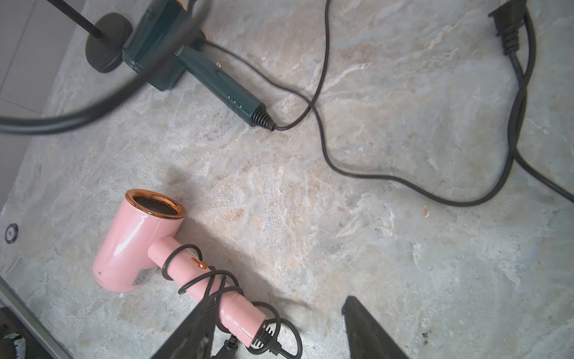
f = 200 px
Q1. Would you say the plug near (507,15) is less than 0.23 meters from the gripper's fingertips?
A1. no

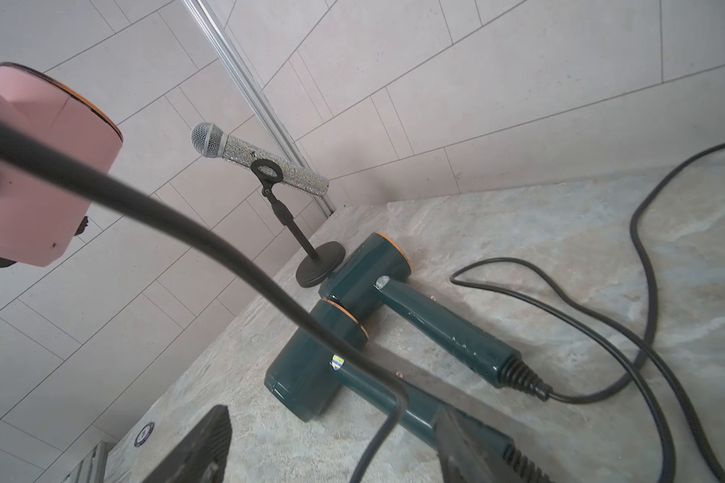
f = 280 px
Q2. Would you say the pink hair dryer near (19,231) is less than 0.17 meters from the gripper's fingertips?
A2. no

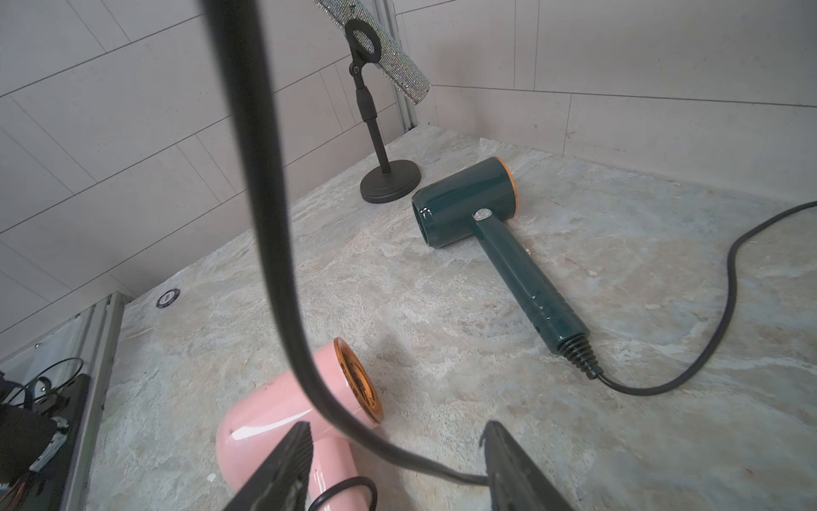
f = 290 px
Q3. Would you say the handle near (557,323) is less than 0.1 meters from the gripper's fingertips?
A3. no

